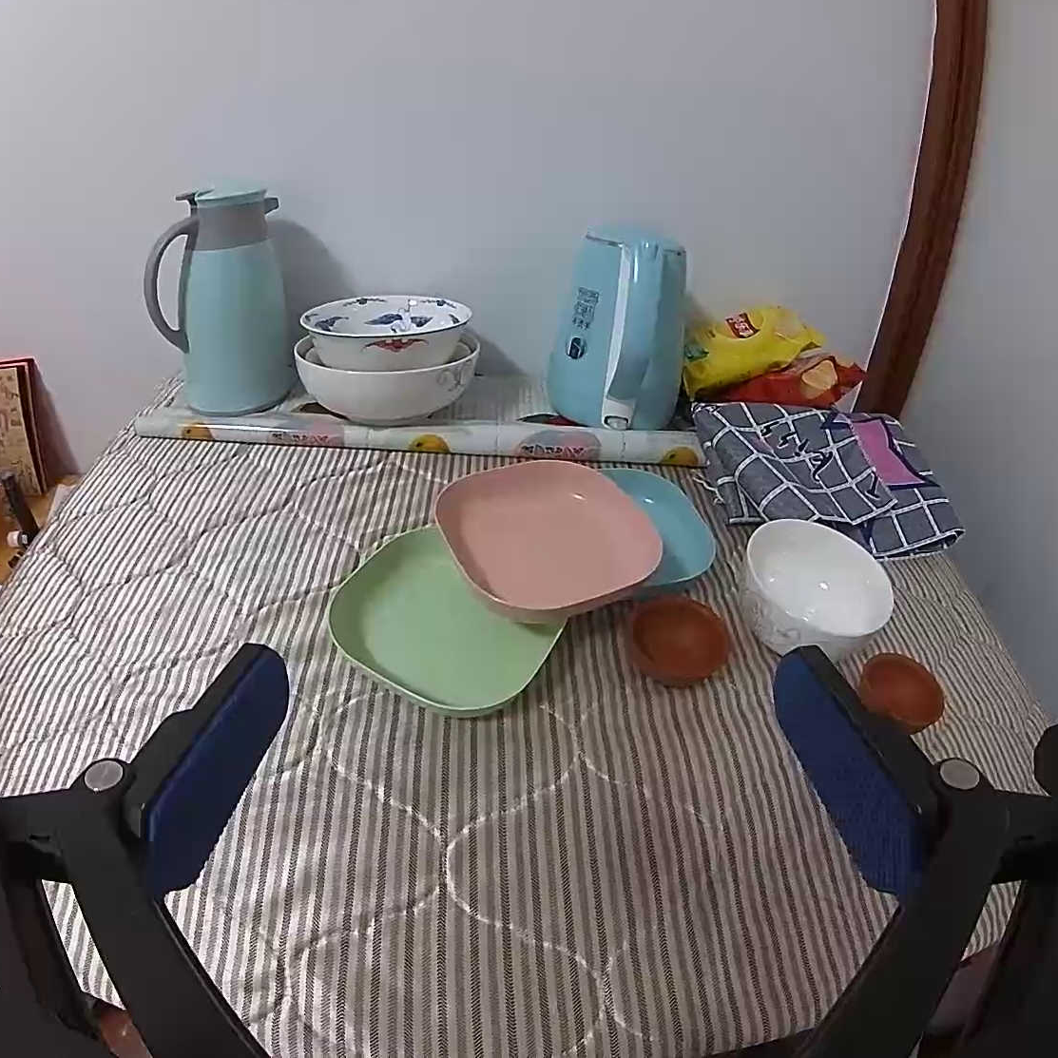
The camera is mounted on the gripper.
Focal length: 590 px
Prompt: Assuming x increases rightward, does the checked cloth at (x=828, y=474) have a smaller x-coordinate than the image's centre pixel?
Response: no

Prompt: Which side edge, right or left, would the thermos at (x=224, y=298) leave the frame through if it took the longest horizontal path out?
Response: right

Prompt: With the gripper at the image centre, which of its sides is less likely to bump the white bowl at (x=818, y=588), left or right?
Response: left

